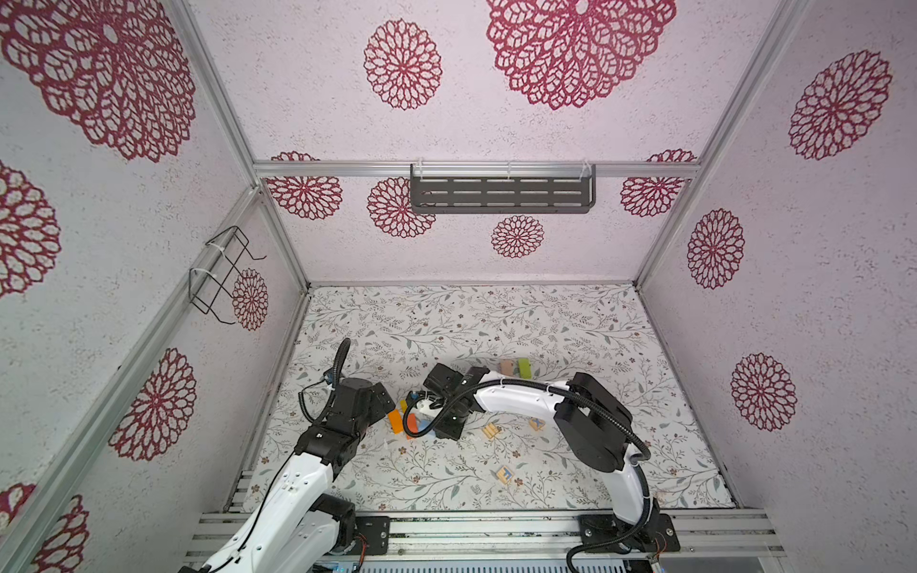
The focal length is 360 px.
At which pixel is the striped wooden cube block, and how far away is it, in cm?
(489, 430), 89.3 cm
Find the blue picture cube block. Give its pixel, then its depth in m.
(505, 474), 0.825 m
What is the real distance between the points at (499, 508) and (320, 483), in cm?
43.5
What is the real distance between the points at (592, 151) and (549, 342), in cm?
53.9
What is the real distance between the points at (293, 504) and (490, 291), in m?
0.883
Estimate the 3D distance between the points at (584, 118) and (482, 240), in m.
0.441
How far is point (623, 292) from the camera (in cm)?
122.1
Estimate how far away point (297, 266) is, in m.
1.196
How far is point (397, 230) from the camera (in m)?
1.124
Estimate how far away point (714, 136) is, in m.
0.886
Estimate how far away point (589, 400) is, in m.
0.576
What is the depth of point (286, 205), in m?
1.046
